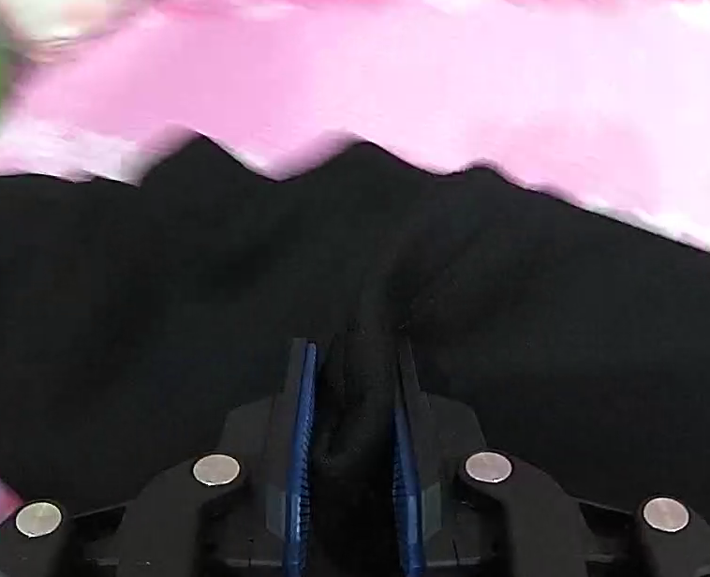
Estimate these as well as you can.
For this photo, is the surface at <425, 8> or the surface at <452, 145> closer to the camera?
the surface at <452, 145>
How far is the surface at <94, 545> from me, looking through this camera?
approximately 7.3 cm
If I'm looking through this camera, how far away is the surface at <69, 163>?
approximately 47.6 cm
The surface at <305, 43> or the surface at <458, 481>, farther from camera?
the surface at <305, 43>
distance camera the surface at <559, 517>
approximately 7.1 cm
